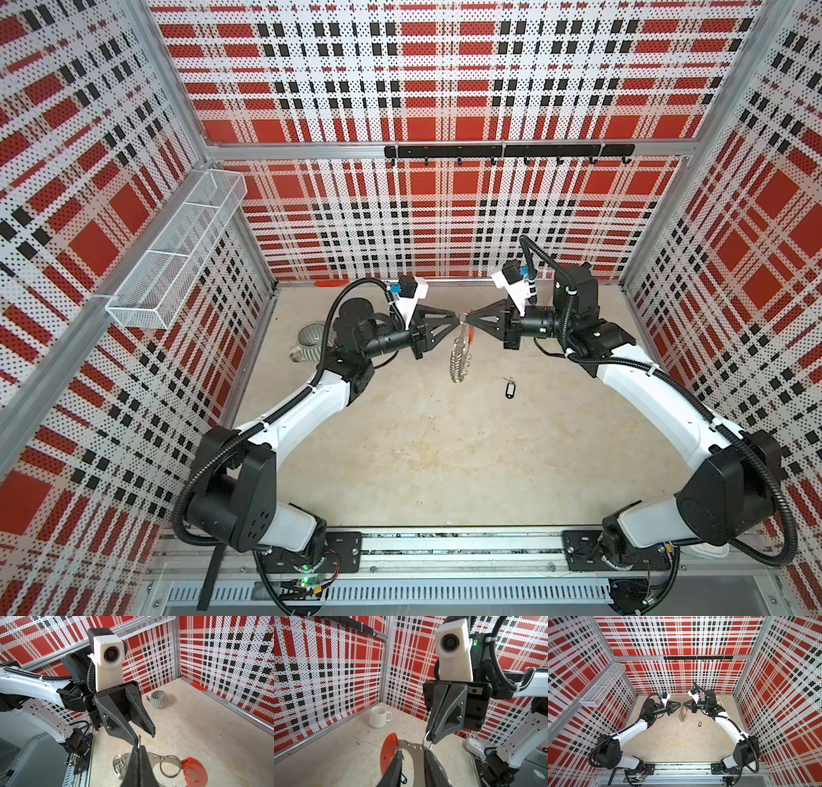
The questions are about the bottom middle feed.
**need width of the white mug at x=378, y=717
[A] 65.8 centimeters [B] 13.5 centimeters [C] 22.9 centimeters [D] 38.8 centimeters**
[B] 13.5 centimeters

